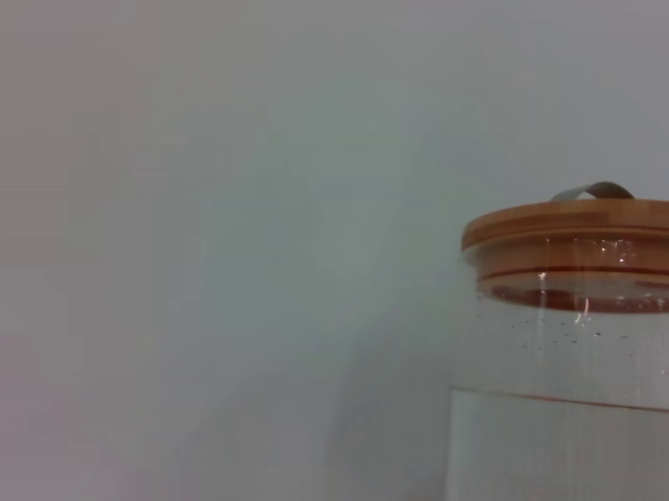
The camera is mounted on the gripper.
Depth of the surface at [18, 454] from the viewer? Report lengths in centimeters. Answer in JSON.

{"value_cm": 40.4}

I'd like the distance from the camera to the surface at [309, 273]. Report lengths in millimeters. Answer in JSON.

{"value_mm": 446}

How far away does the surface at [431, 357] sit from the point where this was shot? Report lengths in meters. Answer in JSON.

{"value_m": 0.443}

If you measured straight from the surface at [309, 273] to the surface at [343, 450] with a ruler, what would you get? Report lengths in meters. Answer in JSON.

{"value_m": 0.121}

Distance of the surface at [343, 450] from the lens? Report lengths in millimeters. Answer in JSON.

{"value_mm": 425}

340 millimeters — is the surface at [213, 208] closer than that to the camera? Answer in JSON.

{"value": false}

